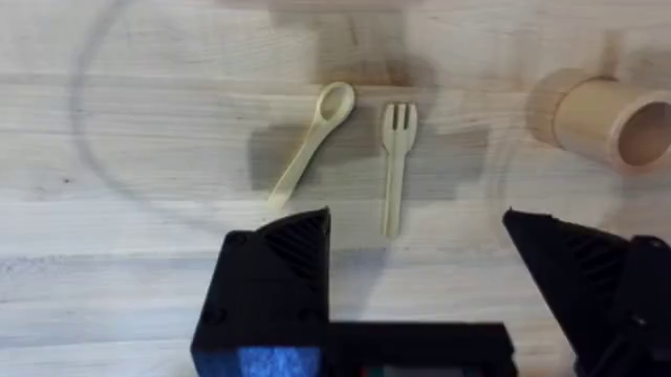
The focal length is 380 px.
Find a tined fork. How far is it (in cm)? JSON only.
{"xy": [395, 167], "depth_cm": 30.5}
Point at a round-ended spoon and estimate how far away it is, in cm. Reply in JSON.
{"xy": [312, 140], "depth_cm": 28.5}
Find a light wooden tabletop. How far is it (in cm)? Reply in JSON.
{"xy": [125, 261], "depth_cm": 30.8}
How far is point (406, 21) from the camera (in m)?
0.265
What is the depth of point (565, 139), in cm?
29.8
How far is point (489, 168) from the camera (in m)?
0.316
